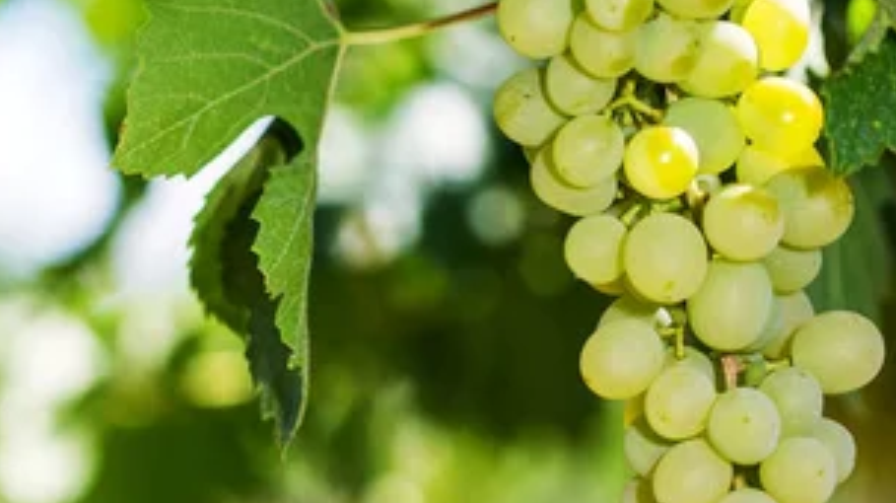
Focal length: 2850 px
From where the picture was taken, the grape stem at (415, 28) is about 61.9 centimetres away.
The point at (317, 48) and the grape stem at (415, 28) sit about 3.1 centimetres from each other.
From where the picture was taken, the point at (317, 48) is about 64.3 centimetres away.
The z-distance from the camera to the point at (714, 96) is 55.3 centimetres.
Looking through the camera, the point at (654, 421) is about 56.3 centimetres away.
The point at (654, 421) and the point at (761, 190) are 5.0 centimetres apart.
